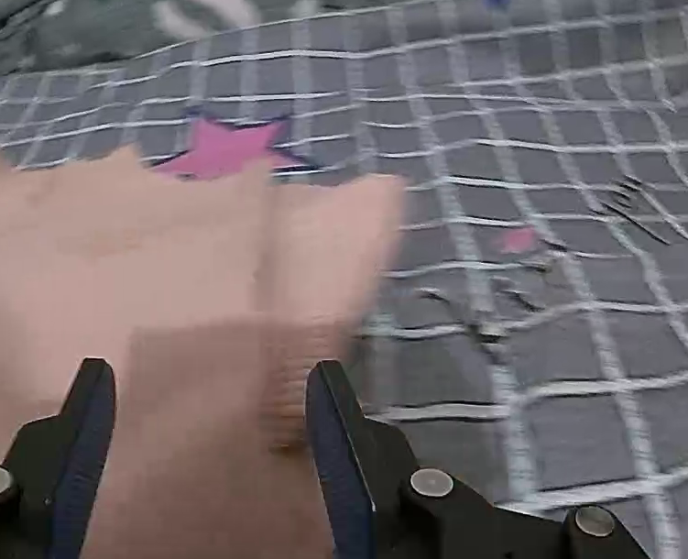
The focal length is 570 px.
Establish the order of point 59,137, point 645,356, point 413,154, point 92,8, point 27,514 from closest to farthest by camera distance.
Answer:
point 27,514 < point 645,356 < point 413,154 < point 59,137 < point 92,8

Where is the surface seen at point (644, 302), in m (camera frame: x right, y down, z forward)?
(0.125, 0.012, 0.209)

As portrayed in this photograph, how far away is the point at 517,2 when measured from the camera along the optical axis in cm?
38.8

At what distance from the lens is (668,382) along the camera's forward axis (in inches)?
6.82

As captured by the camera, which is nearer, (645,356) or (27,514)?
(27,514)

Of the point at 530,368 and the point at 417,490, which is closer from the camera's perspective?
the point at 417,490

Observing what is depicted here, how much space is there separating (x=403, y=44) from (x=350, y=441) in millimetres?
394

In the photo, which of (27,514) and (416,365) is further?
(416,365)

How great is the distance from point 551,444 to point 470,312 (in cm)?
6.7

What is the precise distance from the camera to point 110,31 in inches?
18.21

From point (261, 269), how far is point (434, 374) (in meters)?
0.07

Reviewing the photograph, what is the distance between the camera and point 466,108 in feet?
1.20

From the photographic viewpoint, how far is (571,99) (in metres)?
0.38

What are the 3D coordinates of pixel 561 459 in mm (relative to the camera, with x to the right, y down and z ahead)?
(67, 53, 155)

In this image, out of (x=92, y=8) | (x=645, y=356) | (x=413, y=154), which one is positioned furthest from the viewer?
(x=92, y=8)

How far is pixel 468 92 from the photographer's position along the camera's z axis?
0.39 metres

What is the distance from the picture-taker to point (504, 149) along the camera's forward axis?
0.32m

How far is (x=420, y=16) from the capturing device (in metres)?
0.41

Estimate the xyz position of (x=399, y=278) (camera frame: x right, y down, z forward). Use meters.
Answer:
(0.023, 0.000, 0.231)

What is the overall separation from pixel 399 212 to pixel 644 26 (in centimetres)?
31.4

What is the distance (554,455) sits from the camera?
0.16m

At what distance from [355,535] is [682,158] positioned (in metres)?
0.35

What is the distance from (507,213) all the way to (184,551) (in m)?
0.21
